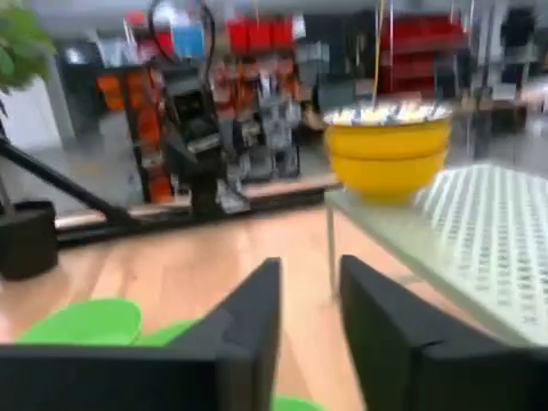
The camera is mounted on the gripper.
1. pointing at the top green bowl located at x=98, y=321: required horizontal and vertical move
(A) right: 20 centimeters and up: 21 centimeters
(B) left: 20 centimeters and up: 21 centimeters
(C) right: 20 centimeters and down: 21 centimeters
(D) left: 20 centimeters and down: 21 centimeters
(D)
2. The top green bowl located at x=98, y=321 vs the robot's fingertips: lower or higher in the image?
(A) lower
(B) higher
(A)
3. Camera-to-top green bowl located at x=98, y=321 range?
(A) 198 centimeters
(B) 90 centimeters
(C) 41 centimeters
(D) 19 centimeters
(C)
